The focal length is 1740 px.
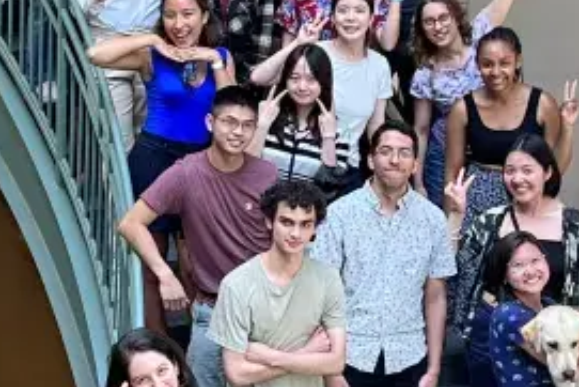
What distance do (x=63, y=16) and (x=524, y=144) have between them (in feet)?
6.91

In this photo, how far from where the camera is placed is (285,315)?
20.0 ft

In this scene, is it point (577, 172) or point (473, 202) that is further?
point (577, 172)

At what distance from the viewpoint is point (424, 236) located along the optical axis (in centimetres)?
664

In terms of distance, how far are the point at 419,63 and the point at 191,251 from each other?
1.59m

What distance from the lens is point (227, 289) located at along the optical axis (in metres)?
6.08

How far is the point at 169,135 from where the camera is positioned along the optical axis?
7.09m

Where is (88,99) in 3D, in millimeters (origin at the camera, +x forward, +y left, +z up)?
(7276, 845, 395)

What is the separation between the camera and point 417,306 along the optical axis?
6705 mm

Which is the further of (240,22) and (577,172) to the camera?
(577,172)

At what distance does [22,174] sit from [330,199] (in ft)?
6.13

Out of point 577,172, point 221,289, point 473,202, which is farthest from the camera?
point 577,172

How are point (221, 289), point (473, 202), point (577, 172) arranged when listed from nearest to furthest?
1. point (221, 289)
2. point (473, 202)
3. point (577, 172)

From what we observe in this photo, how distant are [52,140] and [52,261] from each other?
25.0 inches

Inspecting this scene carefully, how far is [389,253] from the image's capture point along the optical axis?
6.59 m

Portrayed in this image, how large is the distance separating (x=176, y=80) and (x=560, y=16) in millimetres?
4977

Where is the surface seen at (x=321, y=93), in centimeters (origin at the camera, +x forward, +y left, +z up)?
(685, -13, 40)

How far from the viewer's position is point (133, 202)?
23.3 ft

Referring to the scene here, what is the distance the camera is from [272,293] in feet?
20.0

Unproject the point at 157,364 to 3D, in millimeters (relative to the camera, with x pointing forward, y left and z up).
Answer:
(5369, 408, -526)

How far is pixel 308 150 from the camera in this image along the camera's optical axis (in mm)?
6964

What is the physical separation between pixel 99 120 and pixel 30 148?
0.93 meters
